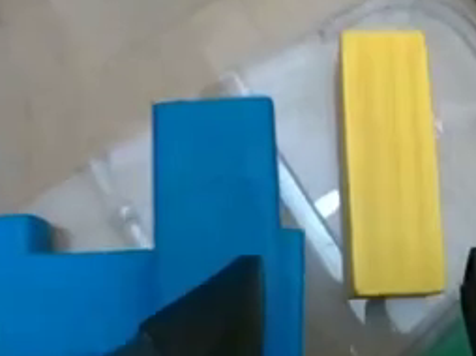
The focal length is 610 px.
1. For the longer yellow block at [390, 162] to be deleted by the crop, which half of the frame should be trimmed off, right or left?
right
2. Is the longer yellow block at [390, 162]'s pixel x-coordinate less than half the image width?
no
